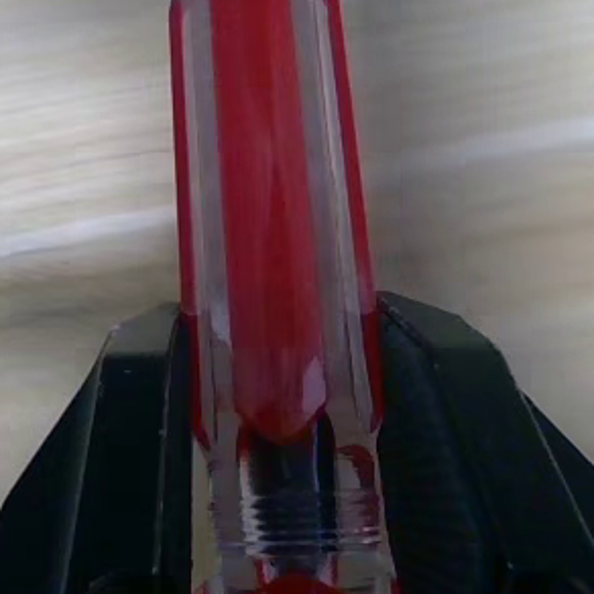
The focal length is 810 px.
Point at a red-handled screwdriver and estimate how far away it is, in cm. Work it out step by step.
Location: (271, 291)
Edges: (182, 312), (375, 296)
Size in the image = √((375 - 182)² + (312 - 296)²) = 194 px
Physical size ≈ 2.3 cm
Distance = focal length · physical size / size in the image = 810 · 2.3 / 194 = 9.6 cm
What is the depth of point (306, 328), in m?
0.088
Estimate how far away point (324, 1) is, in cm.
10.4
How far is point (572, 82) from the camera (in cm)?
13.5
